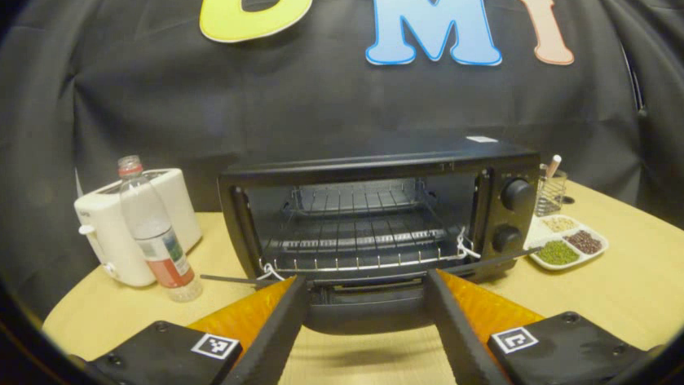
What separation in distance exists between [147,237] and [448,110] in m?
0.64

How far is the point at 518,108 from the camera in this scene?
52.2 cm

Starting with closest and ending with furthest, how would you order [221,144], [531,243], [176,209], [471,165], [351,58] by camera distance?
[471,165] → [531,243] → [176,209] → [351,58] → [221,144]

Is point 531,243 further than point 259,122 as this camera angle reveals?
No

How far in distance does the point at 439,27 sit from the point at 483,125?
0.29m

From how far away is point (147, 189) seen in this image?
0.888 ft

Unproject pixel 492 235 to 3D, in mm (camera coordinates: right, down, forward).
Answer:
(177, 63, 272)

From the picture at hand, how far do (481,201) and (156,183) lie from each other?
0.50m

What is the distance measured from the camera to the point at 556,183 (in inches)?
15.49

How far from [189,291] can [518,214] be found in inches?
18.21

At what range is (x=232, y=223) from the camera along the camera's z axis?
0.28m

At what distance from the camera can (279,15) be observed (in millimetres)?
470

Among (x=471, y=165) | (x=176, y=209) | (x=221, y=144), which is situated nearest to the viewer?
(x=471, y=165)

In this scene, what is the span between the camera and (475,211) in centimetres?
26.8

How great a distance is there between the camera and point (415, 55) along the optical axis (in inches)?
19.68

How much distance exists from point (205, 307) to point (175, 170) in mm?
300

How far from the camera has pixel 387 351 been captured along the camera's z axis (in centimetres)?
23.3

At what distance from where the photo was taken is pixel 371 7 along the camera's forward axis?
0.47 meters

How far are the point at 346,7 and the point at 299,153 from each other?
47.0 centimetres

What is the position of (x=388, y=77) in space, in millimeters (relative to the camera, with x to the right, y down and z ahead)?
(102, -290, 521)

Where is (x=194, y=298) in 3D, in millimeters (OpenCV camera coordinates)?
(-226, 190, 324)

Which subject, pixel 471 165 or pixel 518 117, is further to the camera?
pixel 518 117

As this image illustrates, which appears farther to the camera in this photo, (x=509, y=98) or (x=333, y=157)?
(x=509, y=98)
